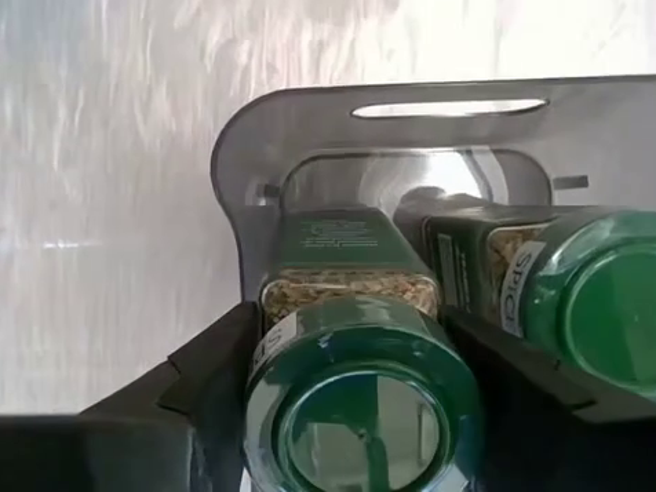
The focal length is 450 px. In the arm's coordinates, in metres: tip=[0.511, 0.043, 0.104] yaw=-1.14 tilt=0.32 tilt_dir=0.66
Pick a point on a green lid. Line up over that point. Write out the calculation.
Green lid: pixel (334, 312)
Where the gripper would land: (345, 321)
Offset right in the picture ≈ -0.002 m
Offset up in the picture ≈ 0.008 m
Picture right, in the arm's axes = (cos(yaw), sin(yaw)) = (cos(-1.14), sin(-1.14)) = (0.418, -0.909)
Picture up, in the arm's axes = (-sin(yaw), cos(yaw)) = (0.909, 0.418)
Move = offset right × picture right + offset up × picture up = -0.002 × (0.418, -0.909) + 0.008 × (0.909, 0.418) = (0.006, 0.005) m
Goal = tip + move = (0.511, 0.043) + (0.006, 0.005) = (0.517, 0.048) m
Distance to move = √(0.006² + 0.005²) = 0.008 m
Lined up before moving (within 0.02 m)? 0.008 < 0.02, so yes
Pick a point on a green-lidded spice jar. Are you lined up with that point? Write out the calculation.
Green-lidded spice jar: pixel (359, 396)
Where the gripper would land: (345, 321)
Offset right in the picture ≈ 0.002 m
Offset up in the picture ≈ -0.005 m
Picture right, in the arm's axes = (cos(yaw), sin(yaw)) = (cos(-1.14), sin(-1.14)) = (0.418, -0.909)
Picture up, in the arm's axes = (-sin(yaw), cos(yaw)) = (0.909, 0.418)
Move = offset right × picture right + offset up × picture up = 0.002 × (0.418, -0.909) + (-0.005) × (0.909, 0.418) = (-0.004, -0.004) m
Goal = tip + move = (0.511, 0.043) + (-0.004, -0.004) = (0.507, 0.039) m
Distance to move = √((-0.004)² + (-0.004)²) = 0.006 m
Lined up (within 0.02 m)? 0.006 < 0.02, so yes
